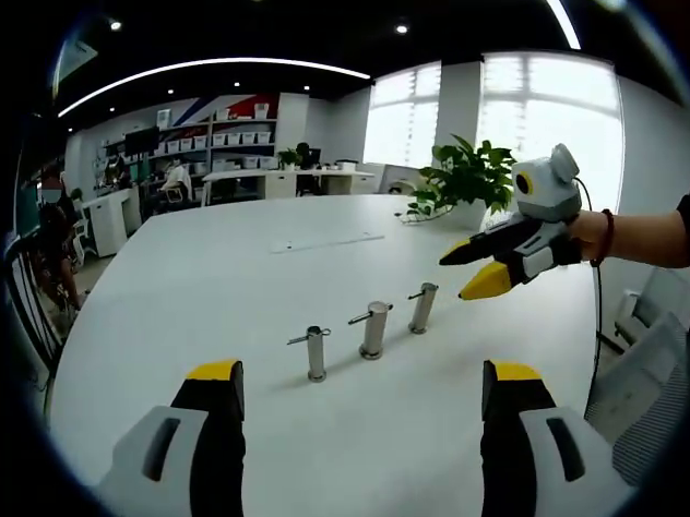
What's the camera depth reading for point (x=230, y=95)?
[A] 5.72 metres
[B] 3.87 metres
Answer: [B]
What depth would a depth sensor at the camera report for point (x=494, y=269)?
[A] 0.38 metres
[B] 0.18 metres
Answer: [B]
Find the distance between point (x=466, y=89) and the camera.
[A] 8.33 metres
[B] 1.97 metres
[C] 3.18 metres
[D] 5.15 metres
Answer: [B]
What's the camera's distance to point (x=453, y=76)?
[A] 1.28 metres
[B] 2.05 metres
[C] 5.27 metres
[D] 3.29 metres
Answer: [B]
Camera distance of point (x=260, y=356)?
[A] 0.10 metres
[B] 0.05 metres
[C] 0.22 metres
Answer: [C]
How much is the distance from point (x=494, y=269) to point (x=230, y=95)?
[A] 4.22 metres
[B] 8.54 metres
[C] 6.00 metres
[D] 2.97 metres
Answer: [C]
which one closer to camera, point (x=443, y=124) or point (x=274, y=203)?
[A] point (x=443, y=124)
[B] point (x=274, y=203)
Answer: [B]
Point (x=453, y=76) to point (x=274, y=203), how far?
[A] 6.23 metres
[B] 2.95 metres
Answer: [B]
